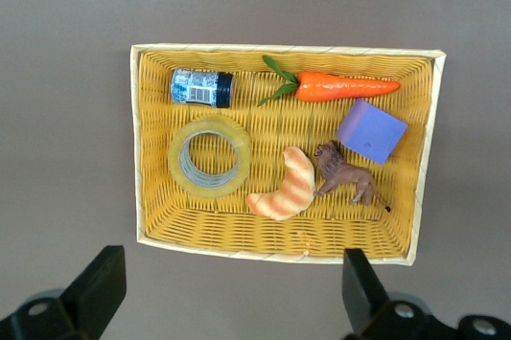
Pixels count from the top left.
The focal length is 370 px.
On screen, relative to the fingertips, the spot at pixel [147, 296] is lower.
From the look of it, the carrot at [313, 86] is 49 cm from the camera.
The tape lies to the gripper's left.
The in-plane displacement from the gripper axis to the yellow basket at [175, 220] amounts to 11 cm to the left and 13 cm down.
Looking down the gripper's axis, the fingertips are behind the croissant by 35 cm.
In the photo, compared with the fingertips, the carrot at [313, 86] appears higher.
